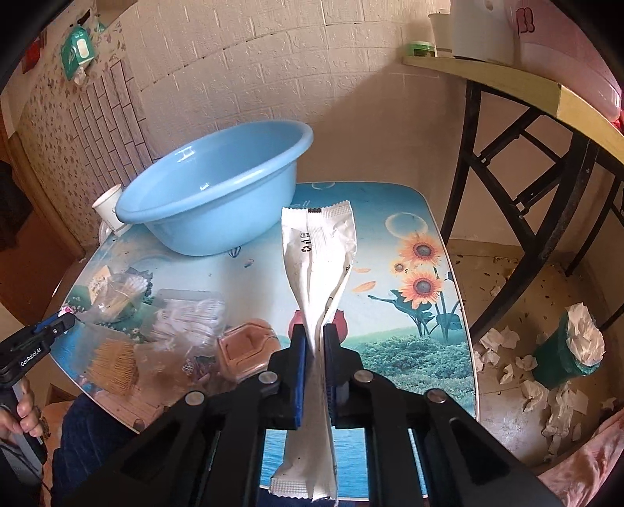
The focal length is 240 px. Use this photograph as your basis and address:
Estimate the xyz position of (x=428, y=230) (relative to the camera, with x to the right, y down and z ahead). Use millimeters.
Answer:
(132, -43, 248)

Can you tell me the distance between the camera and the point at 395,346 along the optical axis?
0.17 meters

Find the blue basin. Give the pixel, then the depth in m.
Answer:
(218, 195), 0.167 m

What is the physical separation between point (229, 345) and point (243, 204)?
0.410ft

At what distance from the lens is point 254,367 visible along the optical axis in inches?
5.76

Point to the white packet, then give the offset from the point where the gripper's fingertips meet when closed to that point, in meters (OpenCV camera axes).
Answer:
(318, 273), offset (0.002, -0.033, 0.003)

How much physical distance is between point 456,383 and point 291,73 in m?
0.76

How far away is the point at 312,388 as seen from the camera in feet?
0.32

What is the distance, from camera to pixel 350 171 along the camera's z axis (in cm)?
73.8

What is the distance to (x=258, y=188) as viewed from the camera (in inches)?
8.11

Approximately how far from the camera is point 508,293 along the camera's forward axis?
0.33 m

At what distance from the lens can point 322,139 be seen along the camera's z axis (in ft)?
2.19

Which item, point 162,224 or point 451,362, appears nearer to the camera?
point 451,362

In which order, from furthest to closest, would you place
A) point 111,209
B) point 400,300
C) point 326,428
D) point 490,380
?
point 490,380, point 111,209, point 400,300, point 326,428

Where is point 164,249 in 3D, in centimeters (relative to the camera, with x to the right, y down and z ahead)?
(-21.1, -2.7, 29.2)

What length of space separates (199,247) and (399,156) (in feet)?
2.20

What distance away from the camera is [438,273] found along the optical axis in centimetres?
20.6

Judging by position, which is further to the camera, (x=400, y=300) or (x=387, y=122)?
(x=387, y=122)

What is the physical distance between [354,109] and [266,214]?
1.798 feet
